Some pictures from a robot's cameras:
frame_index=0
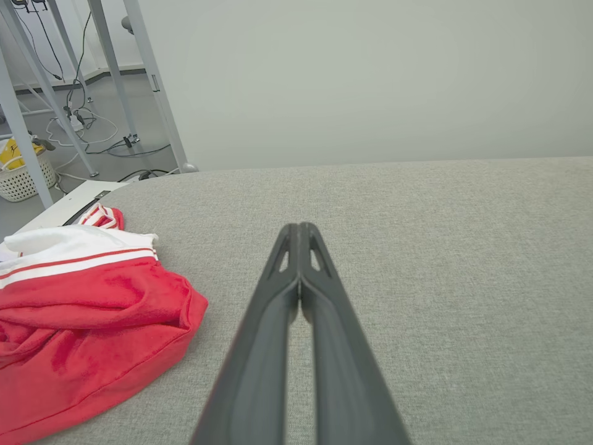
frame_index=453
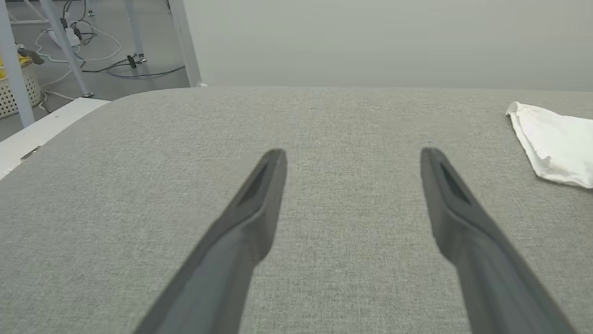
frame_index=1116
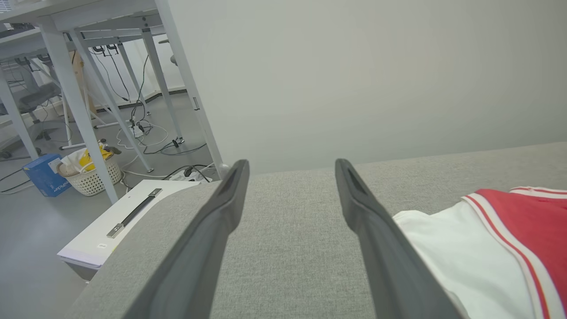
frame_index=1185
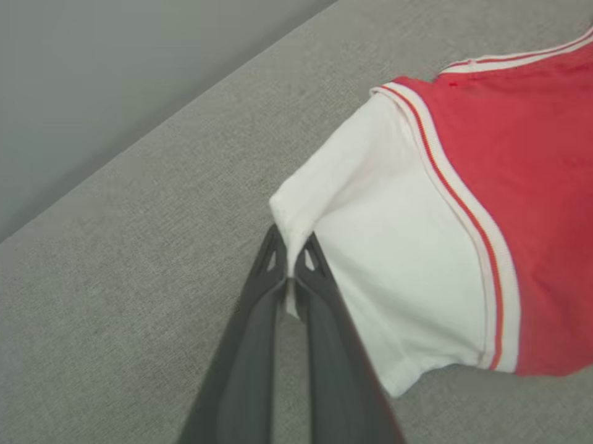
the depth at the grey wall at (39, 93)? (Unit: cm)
32.6 centimetres
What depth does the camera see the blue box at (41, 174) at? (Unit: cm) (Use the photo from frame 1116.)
108.1 centimetres
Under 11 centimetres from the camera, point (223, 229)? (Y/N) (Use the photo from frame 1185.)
N
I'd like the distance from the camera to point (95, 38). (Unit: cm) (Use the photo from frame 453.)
188.9 centimetres
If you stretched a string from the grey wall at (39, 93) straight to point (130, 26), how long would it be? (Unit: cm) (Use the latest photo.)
13.5 centimetres
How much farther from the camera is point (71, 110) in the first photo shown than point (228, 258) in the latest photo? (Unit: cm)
173.2 centimetres
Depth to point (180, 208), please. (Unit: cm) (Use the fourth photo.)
20.6 centimetres
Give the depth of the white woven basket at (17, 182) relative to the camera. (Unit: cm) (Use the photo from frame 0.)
110.9 centimetres
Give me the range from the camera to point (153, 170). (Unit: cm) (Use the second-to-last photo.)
122.3 centimetres
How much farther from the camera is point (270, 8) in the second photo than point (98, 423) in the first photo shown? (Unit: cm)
42.0 centimetres
